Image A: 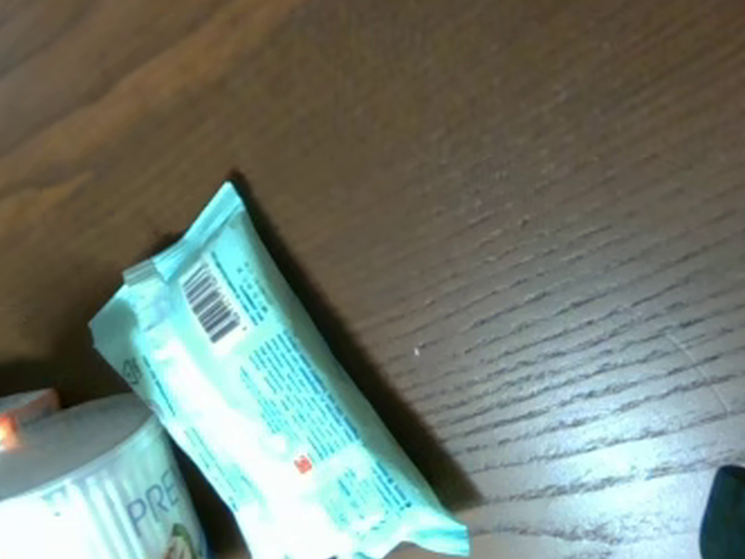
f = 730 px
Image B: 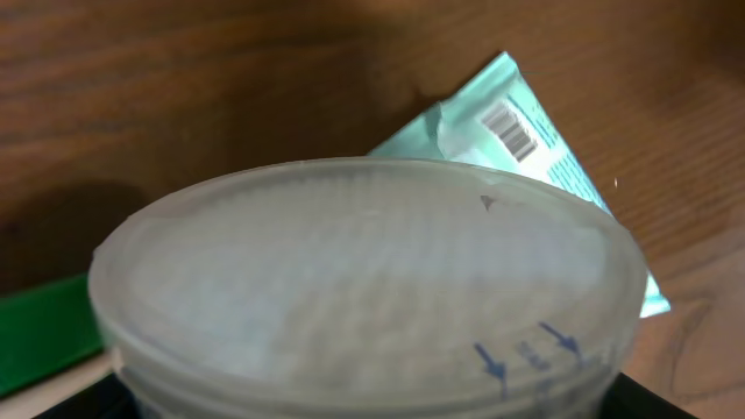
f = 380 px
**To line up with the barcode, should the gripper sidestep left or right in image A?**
left

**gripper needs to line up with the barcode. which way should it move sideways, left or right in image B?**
right

